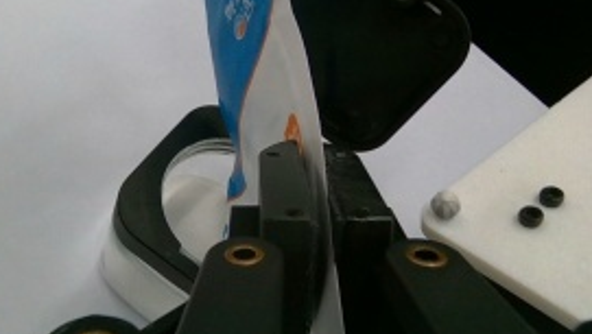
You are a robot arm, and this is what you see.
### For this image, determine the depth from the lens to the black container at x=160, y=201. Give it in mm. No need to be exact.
About 171 mm from the camera.

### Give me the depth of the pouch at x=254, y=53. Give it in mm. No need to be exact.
Roughly 134 mm.

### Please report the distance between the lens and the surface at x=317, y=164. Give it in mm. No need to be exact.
The camera is 98 mm from the surface at x=317, y=164.

